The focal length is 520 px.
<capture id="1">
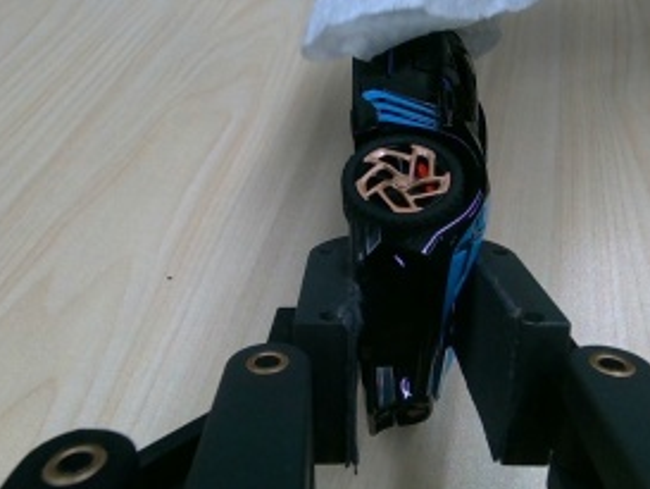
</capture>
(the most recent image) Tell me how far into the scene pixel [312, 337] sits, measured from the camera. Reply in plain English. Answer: The distance between the lens and pixel [312, 337] is 7.3 cm.
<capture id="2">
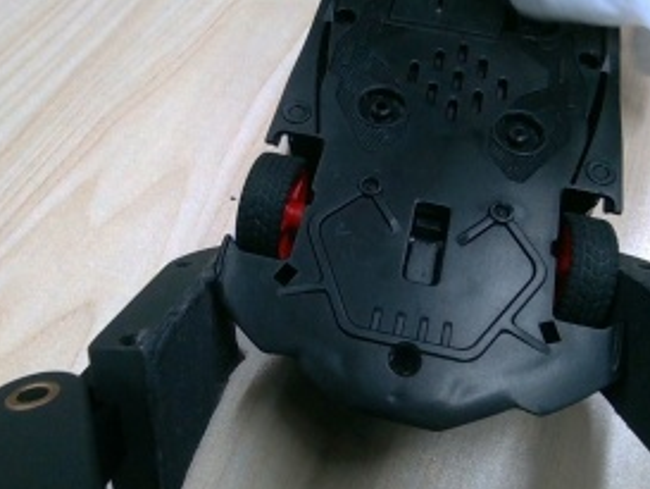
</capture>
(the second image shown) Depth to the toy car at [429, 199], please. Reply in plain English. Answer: From the lens, the toy car at [429, 199] is about 8.1 cm away.
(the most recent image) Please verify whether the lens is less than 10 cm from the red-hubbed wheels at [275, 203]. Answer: yes
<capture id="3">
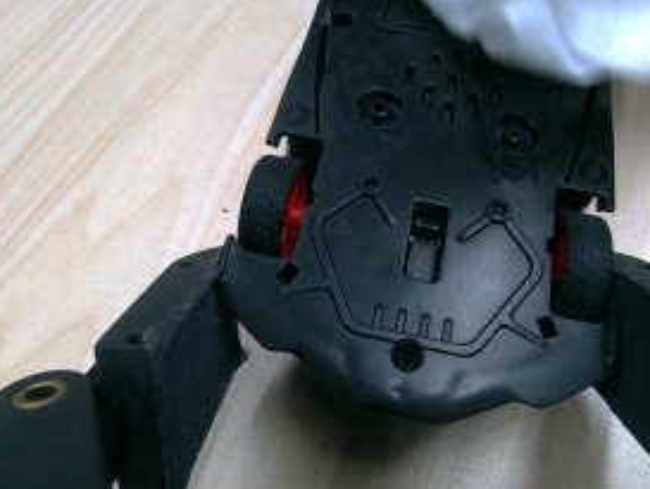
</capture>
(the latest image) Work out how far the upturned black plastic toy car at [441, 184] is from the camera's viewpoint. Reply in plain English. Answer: The upturned black plastic toy car at [441, 184] has a depth from the camera of 8.3 cm.
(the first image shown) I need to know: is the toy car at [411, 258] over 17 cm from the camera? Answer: no
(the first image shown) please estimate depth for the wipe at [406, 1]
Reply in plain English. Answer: The wipe at [406, 1] lies at roughly 9.0 cm from the camera.
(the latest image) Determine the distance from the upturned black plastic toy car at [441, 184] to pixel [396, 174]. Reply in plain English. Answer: The distance from the upturned black plastic toy car at [441, 184] to pixel [396, 174] is 0.8 cm.
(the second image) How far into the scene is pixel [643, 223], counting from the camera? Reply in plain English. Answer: The depth of pixel [643, 223] is 11.8 cm.
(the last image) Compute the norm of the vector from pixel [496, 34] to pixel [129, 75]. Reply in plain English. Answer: Going straight from pixel [496, 34] to pixel [129, 75] covers 12.6 cm.
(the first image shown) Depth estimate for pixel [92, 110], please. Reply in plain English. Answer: The image puts pixel [92, 110] at a depth of 21.7 cm.
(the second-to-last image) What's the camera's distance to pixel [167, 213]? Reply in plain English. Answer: Pixel [167, 213] is at a depth of 13.6 cm.
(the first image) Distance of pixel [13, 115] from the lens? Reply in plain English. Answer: Seen from the camera, pixel [13, 115] lies at a depth of 22.1 cm.
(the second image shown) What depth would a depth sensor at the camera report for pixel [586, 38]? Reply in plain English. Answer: The camera is separated from pixel [586, 38] by 9.0 cm.
